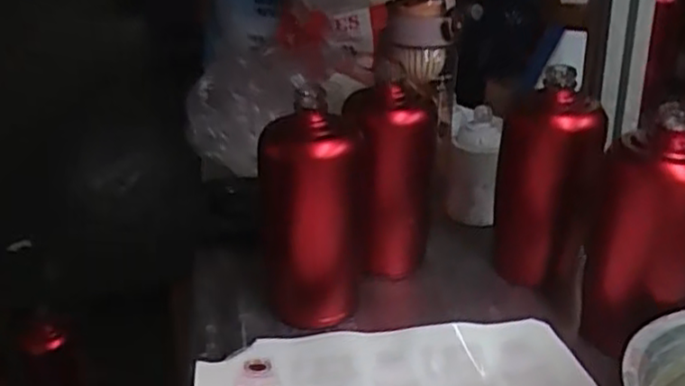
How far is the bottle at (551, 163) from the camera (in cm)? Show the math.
Opposite edges: (574, 68), (506, 280)
Real size: about 18.9 cm
Size in the image = sqrt((574 - 506)^2 + (280 - 68)^2) = 223 px
Focal length: about 700 px
Depth = focal length * real size / size in the image = 700 * 18.9 / 223 = 59.3 cm
